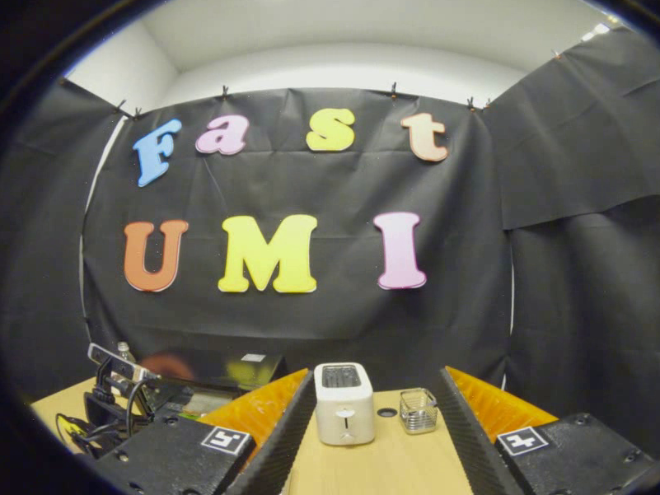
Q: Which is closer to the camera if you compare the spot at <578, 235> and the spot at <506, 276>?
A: the spot at <578, 235>
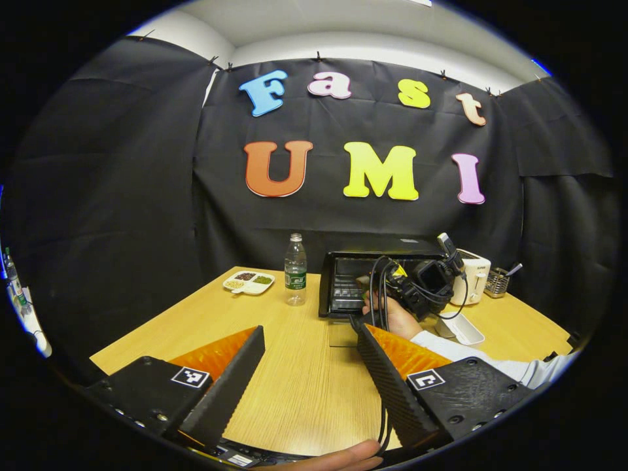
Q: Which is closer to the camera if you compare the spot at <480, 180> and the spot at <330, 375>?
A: the spot at <330, 375>
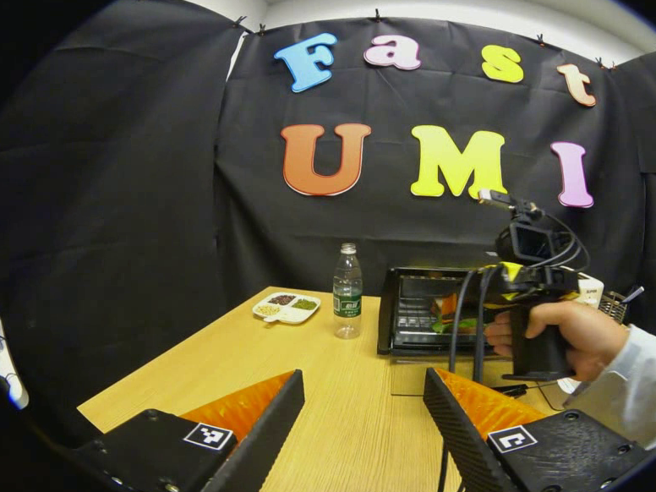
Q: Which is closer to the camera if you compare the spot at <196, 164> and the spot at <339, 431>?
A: the spot at <339, 431>
